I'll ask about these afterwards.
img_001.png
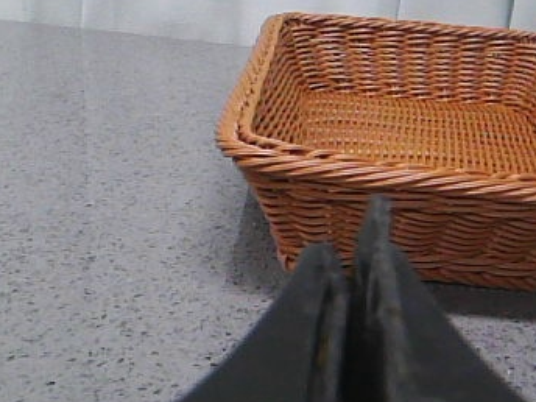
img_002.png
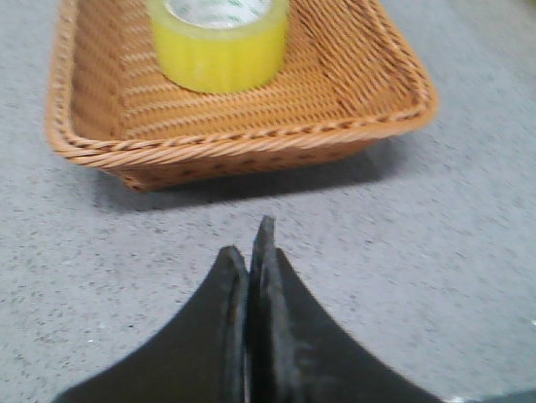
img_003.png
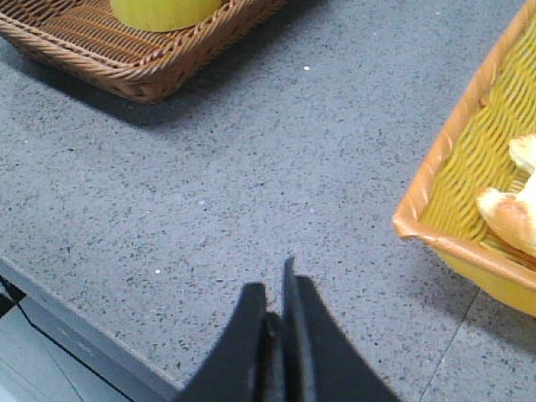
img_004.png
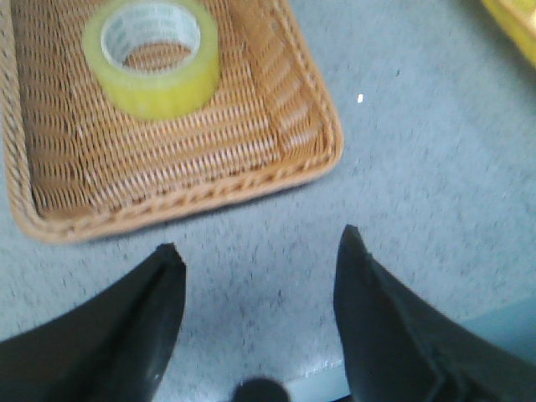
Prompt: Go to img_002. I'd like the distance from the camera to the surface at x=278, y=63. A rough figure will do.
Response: 38 centimetres

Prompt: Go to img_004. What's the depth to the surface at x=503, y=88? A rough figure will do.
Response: 42 centimetres

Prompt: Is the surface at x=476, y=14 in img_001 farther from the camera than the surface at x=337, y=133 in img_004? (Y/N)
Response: Y

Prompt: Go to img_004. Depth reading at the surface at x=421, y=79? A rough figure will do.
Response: 42 centimetres

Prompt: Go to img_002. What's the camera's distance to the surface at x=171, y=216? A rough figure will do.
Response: 32 centimetres

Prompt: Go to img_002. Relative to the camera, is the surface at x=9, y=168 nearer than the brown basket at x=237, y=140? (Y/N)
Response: N

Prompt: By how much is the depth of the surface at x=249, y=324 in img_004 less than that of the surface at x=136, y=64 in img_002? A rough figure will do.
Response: 8 centimetres

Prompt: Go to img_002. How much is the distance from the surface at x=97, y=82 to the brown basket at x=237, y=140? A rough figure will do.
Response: 14 centimetres

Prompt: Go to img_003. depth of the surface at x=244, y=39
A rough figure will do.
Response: 56 centimetres

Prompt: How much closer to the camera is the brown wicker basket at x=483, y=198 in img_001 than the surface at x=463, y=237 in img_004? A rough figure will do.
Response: 7 centimetres

